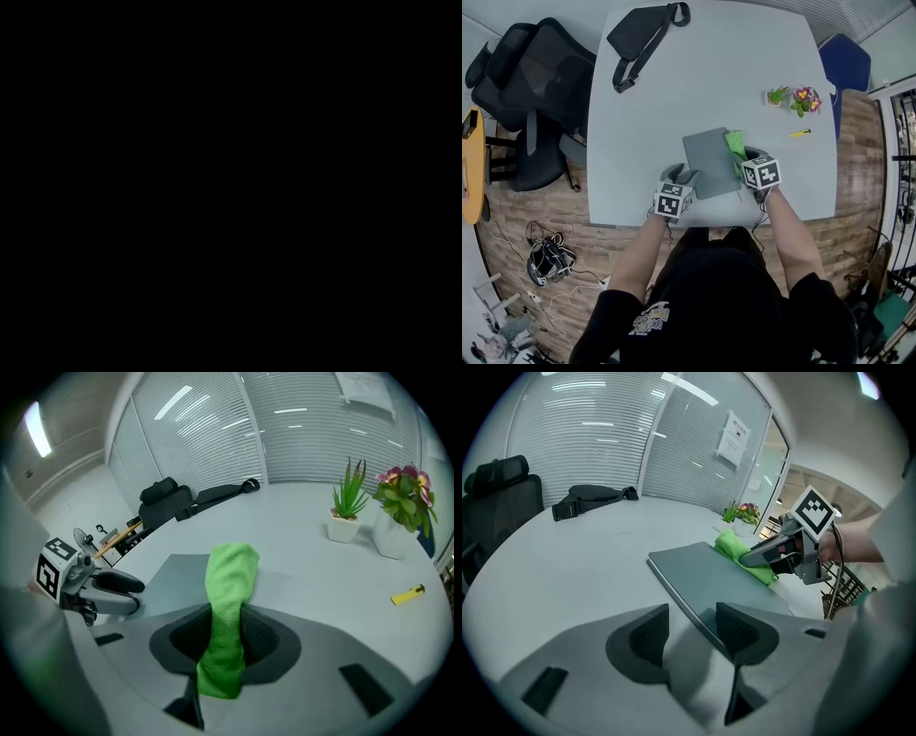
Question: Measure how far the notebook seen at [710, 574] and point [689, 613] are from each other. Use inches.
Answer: 2.8

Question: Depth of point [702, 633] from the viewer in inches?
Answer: 3.7

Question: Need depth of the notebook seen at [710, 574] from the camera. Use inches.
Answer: 6.3

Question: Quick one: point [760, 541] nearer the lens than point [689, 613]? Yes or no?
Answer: No

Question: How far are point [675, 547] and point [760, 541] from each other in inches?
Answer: 19.3

